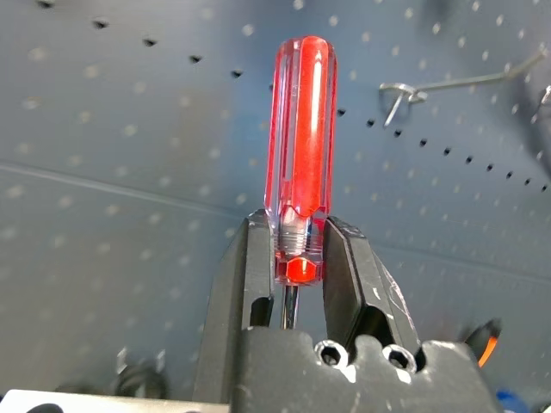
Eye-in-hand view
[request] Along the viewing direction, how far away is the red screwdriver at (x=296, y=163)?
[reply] Approximately 120 millimeters.
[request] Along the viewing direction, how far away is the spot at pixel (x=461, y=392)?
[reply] Approximately 55 millimeters.
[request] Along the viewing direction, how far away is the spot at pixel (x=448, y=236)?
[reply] Approximately 284 millimeters.
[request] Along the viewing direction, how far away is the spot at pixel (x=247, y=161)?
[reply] Approximately 218 millimeters.
